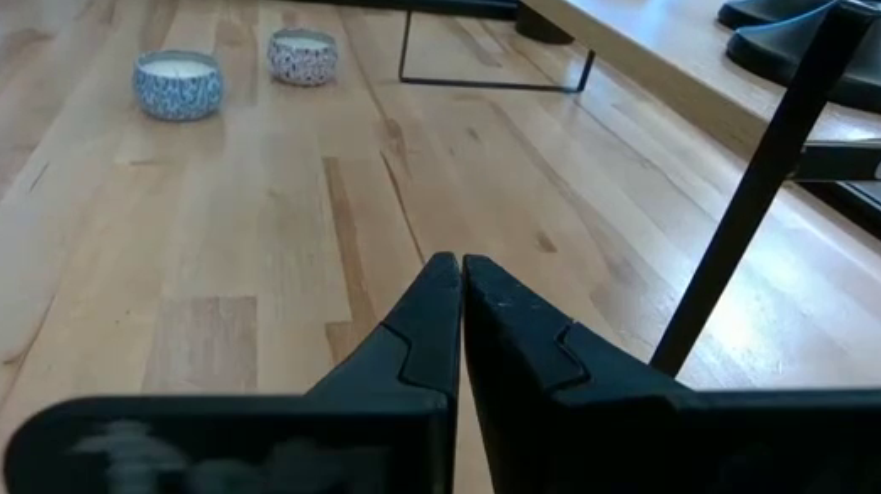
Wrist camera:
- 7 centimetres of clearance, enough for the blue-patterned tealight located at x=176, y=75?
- Yes.
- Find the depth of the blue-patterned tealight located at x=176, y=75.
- About 38.0 centimetres.
